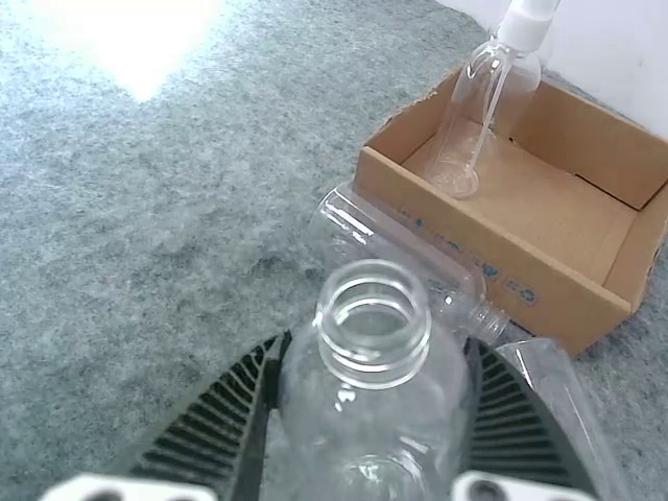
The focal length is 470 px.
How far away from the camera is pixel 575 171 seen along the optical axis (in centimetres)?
35.6

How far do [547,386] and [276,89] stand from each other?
284 mm

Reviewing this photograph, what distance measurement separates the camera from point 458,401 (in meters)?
0.109

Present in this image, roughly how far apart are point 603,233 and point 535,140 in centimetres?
8.6

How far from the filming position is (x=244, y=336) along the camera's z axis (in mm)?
242

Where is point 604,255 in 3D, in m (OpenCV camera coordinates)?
(0.175, 0.003, 0.318)

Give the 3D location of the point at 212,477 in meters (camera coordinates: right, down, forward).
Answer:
(-0.023, 0.039, 0.081)

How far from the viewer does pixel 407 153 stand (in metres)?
0.334

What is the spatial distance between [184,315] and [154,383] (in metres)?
0.037

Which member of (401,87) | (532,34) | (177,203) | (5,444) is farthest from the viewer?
(401,87)

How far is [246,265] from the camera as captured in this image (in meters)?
0.268

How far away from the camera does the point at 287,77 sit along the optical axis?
0.383 m

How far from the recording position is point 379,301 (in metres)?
0.119

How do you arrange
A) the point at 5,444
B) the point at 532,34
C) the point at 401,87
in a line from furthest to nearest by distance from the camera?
the point at 401,87, the point at 532,34, the point at 5,444

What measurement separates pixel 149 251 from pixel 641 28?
1.396 feet

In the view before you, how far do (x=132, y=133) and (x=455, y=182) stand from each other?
0.224 m

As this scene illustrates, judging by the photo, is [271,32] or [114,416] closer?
[114,416]

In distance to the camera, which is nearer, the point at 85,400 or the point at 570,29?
the point at 85,400

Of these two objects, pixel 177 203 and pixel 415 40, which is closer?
pixel 177 203

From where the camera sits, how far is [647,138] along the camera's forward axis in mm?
311

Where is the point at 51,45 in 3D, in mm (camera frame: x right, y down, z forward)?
(-225, -159, 362)

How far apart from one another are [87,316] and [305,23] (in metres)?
0.333

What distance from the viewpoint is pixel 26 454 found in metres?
0.197
